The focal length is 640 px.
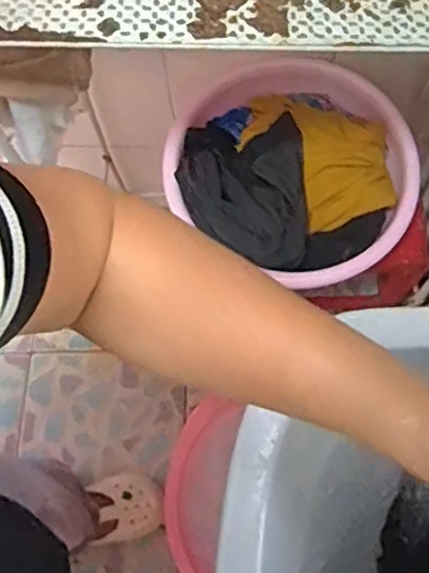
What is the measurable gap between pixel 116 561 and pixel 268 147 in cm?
88.2

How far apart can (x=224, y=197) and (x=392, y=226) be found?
22.3 cm

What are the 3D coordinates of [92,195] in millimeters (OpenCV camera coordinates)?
(-58, -45, 313)

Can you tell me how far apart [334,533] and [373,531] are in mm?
33

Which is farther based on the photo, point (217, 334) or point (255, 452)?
point (255, 452)

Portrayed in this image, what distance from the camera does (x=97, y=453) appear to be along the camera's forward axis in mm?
1382

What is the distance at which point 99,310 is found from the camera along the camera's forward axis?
1.063 ft

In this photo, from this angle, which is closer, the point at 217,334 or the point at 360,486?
the point at 217,334

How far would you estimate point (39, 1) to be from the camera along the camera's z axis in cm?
51.8

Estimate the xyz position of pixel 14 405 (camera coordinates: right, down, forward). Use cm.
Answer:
(-41.0, 23.1, 147.2)

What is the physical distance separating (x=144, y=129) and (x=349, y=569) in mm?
670

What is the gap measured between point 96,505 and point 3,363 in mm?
377

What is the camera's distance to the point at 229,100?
91.2 cm

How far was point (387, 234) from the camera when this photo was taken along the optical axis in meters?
0.818

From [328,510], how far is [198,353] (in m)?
0.295

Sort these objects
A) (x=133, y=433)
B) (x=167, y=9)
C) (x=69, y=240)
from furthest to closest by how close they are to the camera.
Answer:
(x=133, y=433) → (x=167, y=9) → (x=69, y=240)

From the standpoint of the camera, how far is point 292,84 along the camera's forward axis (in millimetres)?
917

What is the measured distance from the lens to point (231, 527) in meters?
0.528

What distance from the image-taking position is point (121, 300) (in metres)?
0.321

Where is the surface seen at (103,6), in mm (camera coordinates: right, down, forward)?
(-94, -234, 515)

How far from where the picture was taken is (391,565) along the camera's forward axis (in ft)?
1.742

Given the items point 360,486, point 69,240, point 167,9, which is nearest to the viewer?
point 69,240

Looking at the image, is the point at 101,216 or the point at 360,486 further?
the point at 360,486
